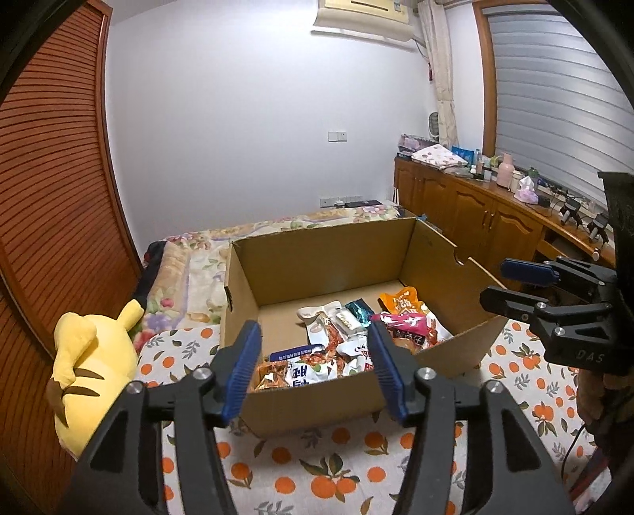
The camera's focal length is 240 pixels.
Query: how far is it the open cardboard box at (317,257) to the spot at (224,184)
Answer in inches. Leave out the unit.
Result: 68.8
Query: Which is nearest the camera out of the spot at (224,184) and the orange packet at (400,301)?
Result: orange packet at (400,301)
Query: Of the spot at (213,376) and the open cardboard box at (317,257), which has the smaller depth?
Result: spot at (213,376)
Query: Compare the depth of the spot at (389,150) and the spot at (473,393); which is closer to the camera?
Result: spot at (473,393)
Query: i need the depth for the spot at (308,411)
Answer in inches. Leave out the unit.
Result: 7.0
Query: Distance of the orange packet at (400,301) relative to the spot at (473,393) in inches? Leave out the unit.
Result: 12.1
